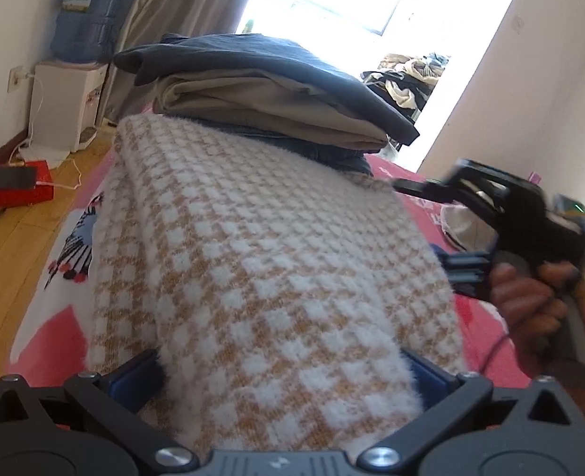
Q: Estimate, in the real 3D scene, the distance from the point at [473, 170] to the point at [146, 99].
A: approx 158.3 centimetres
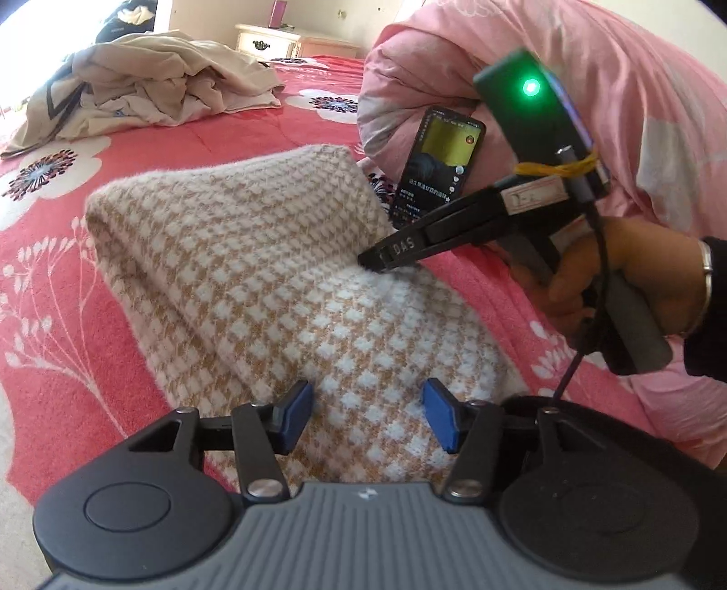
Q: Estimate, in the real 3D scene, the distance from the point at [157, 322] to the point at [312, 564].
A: approx 15.4 centimetres
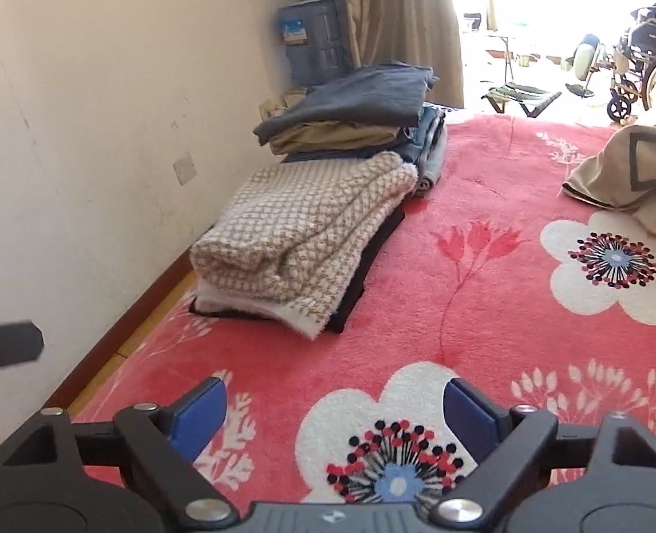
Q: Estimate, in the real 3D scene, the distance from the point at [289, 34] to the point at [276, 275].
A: approx 153.9 centimetres
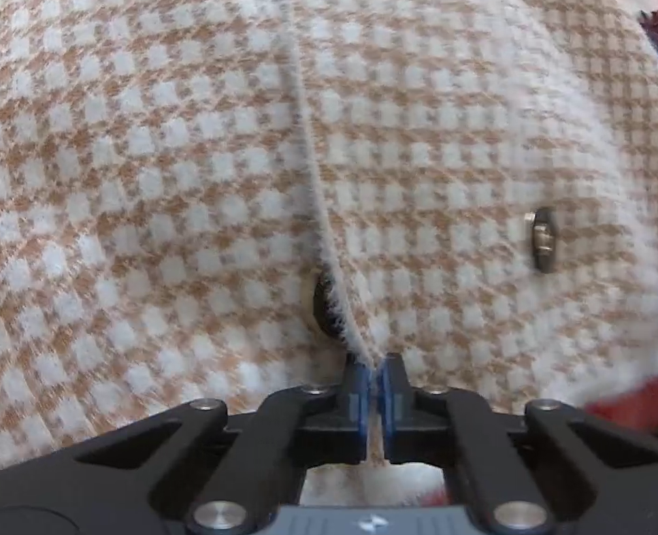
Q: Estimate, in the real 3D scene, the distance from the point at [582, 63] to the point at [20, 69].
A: approx 27.2 centimetres
